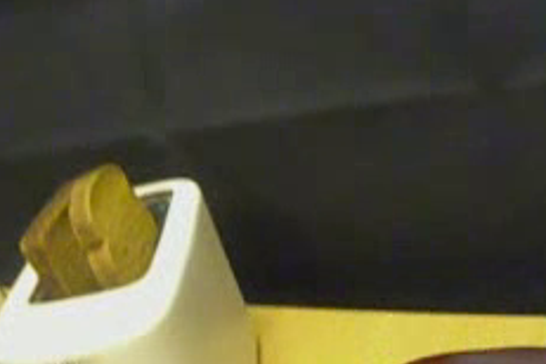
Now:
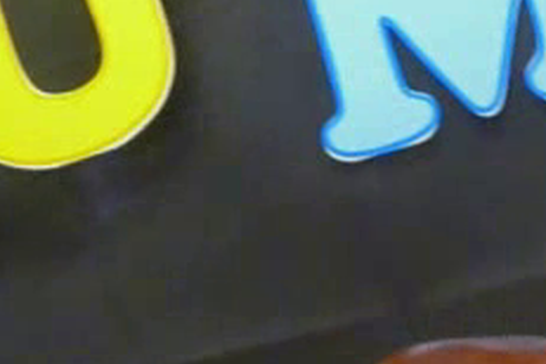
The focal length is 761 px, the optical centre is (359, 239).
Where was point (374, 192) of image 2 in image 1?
out of view
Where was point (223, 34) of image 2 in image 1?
out of view
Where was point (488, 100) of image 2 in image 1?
out of view
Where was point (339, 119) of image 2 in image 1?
out of view
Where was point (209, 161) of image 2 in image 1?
out of view
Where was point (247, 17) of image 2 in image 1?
out of view
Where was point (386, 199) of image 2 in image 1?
out of view
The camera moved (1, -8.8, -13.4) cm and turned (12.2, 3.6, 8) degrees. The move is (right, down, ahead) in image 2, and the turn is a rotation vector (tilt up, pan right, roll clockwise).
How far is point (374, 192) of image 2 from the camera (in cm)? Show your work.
Match in image 1: out of view, so can't triangulate
Depth ≈ 71.1 cm
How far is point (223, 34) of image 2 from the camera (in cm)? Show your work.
Match in image 1: out of view, so can't triangulate
Depth ≈ 68.1 cm
